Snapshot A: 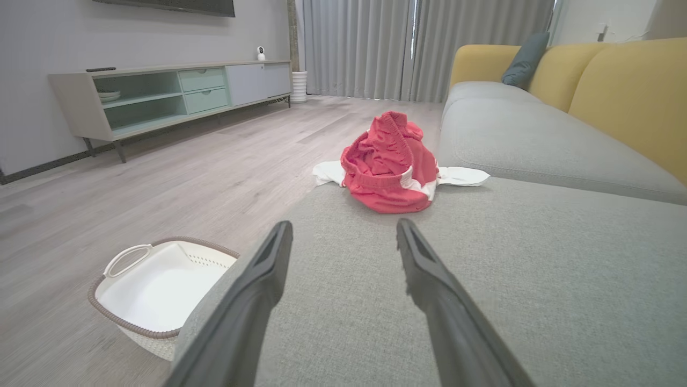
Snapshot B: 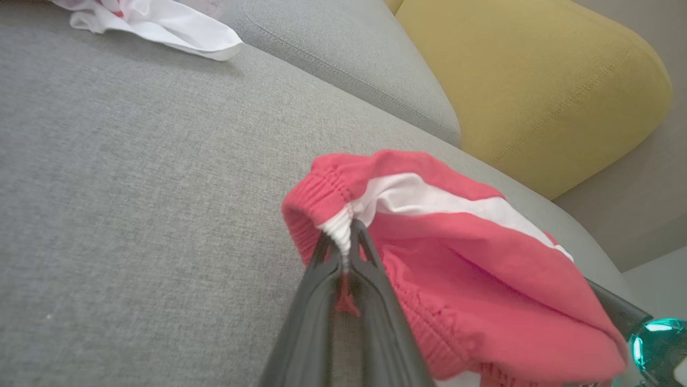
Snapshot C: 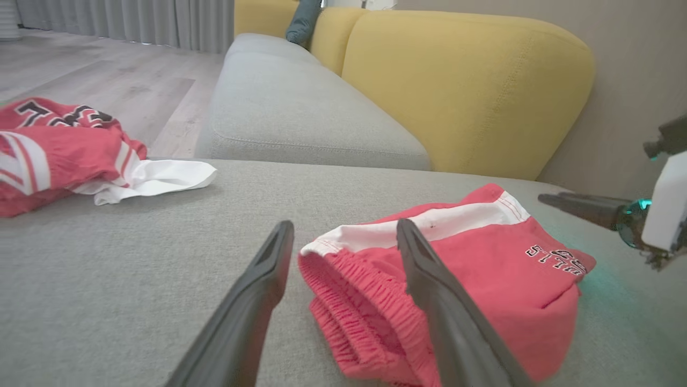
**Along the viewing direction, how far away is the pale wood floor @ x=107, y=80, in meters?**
Close to 1.58 m.

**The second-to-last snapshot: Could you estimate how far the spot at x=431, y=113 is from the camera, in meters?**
Depth: 0.56 m.

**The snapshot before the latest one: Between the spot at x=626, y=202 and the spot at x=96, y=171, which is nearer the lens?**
It's the spot at x=96, y=171.

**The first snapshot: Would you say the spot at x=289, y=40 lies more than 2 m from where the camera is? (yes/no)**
Yes.

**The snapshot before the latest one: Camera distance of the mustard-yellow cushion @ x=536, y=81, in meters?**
Maybe 0.55 m.

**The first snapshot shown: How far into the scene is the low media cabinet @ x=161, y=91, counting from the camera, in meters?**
Around 1.76 m.

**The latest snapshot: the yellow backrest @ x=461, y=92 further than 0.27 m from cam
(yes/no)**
Yes.

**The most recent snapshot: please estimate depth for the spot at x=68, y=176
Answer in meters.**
0.22 m.

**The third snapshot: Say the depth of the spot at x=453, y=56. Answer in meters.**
Looks like 0.68 m.

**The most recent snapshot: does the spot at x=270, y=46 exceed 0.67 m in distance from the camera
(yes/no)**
Yes.

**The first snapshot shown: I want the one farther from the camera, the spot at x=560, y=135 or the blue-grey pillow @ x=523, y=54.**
The blue-grey pillow @ x=523, y=54.

